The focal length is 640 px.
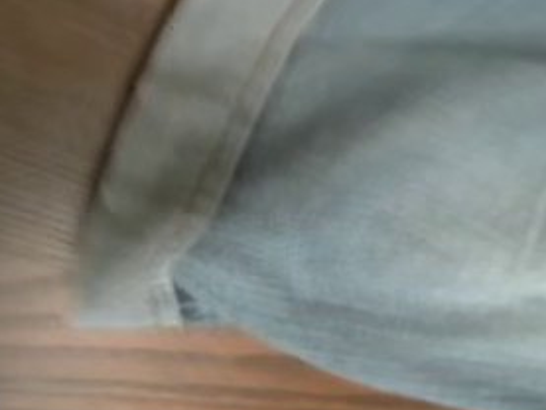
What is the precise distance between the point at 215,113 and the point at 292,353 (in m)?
0.103

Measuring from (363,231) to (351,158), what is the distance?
0.096 feet

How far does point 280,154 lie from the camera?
0.207 m

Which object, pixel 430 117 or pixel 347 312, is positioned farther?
pixel 347 312

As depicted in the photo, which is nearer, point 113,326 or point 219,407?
point 113,326

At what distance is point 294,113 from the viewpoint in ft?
0.658

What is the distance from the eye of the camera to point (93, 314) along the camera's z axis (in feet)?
0.734

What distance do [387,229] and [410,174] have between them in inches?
0.88

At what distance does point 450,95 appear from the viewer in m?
0.207

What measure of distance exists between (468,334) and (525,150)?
3.22 inches

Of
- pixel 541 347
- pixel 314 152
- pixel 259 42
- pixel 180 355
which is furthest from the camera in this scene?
pixel 541 347

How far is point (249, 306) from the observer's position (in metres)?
0.234

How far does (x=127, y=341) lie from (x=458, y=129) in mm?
138

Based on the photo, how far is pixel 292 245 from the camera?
0.224 metres

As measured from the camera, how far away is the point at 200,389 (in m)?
0.249

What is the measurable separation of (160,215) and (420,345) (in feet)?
0.394

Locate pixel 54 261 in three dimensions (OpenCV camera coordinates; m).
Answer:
(-0.071, 0.018, 0.211)

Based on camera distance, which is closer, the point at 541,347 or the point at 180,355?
the point at 180,355

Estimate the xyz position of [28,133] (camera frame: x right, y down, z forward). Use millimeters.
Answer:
(-71, -21, 189)

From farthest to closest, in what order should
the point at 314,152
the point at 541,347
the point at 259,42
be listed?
1. the point at 541,347
2. the point at 314,152
3. the point at 259,42

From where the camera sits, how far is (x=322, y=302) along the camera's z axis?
238 mm

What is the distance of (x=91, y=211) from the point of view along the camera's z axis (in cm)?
20.5

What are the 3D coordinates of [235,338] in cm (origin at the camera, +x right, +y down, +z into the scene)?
(-1.4, 4.9, 24.0)
